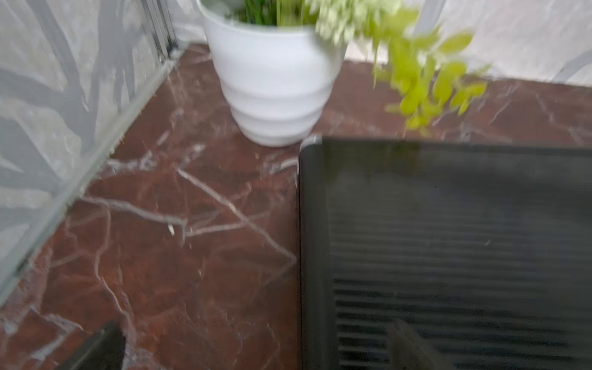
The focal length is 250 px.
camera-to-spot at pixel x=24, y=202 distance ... 0.234 meters.
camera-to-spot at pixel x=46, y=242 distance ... 0.186 meters.
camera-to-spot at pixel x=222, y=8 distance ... 0.212 meters.
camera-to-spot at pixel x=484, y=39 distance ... 0.379 meters.
